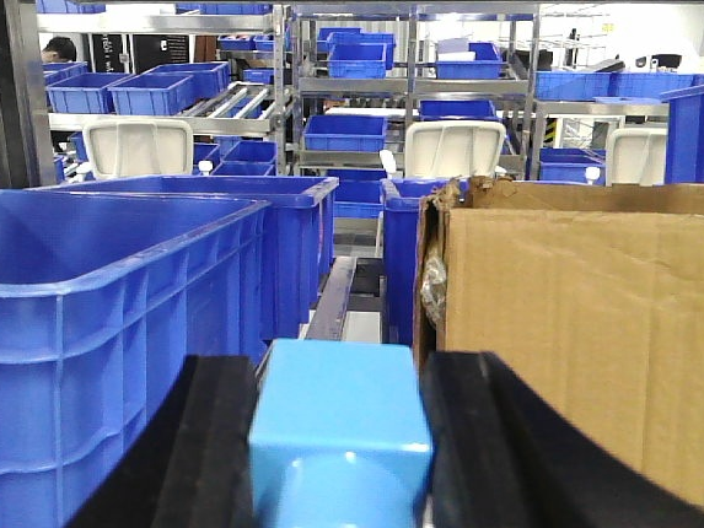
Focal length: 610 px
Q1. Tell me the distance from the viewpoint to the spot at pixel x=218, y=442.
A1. 8.5 centimetres

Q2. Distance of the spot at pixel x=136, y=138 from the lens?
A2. 235.1 centimetres

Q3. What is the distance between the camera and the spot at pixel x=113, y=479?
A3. 7.8 centimetres

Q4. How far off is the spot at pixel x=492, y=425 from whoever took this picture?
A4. 9.4 centimetres

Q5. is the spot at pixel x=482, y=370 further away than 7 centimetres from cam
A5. yes

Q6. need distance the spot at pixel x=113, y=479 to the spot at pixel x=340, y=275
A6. 85.1 centimetres

